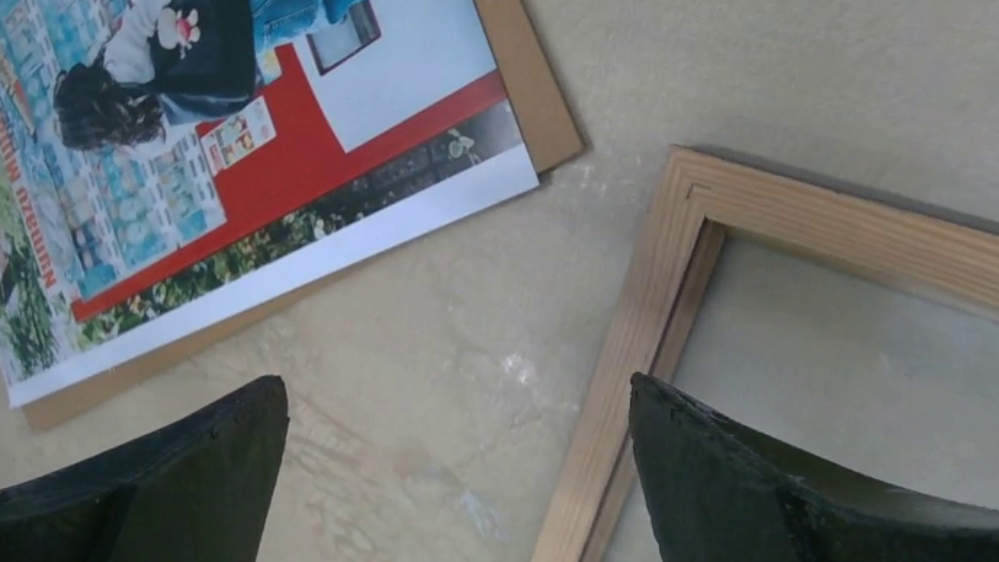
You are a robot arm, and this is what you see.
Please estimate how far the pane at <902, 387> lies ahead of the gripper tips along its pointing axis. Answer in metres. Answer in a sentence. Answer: In the gripper's forward direction, the gap from the tips to the pane at <902, 387> measures 0.009 metres.
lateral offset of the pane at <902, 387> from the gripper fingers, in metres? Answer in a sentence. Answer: The arm's lateral step to align the jaws with the pane at <902, 387> is 0.117 metres right.
